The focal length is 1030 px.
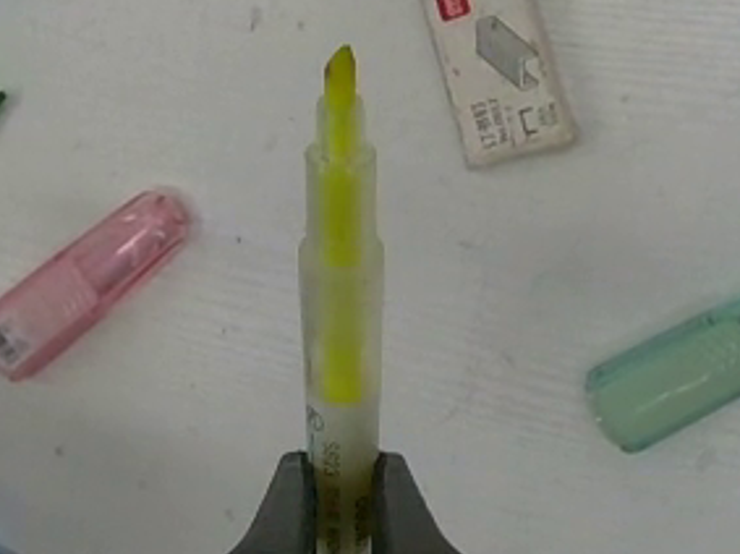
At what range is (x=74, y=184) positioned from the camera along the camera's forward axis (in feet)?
1.112

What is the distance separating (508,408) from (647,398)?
0.043 m

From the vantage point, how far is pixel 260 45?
319mm

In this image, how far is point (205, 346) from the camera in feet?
1.103

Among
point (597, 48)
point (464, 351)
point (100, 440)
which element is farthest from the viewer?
point (100, 440)

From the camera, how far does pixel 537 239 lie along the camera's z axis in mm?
307

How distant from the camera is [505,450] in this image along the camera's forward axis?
31.7 centimetres

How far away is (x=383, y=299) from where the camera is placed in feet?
1.049

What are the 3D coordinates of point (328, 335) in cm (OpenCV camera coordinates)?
(-0.5, 0.7, 12.2)

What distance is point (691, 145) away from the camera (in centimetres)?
29.4

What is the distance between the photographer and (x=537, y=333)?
311mm

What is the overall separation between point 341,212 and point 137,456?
0.835 feet

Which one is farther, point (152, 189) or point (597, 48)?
point (152, 189)

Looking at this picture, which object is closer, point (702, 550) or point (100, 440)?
point (702, 550)

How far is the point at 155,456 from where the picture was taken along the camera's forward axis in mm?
345

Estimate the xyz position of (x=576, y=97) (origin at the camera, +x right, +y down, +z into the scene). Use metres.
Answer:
(0.059, -0.051, 0.299)

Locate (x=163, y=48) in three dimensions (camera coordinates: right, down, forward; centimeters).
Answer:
(-6.5, -7.2, 32.6)

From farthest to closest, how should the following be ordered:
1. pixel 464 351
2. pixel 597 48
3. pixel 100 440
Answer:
pixel 100 440
pixel 464 351
pixel 597 48

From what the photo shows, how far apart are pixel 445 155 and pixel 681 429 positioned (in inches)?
4.24

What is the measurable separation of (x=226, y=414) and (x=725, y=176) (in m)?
0.171

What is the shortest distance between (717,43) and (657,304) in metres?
0.075

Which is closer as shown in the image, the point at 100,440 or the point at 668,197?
the point at 668,197

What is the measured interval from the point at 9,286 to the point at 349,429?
25.3 cm
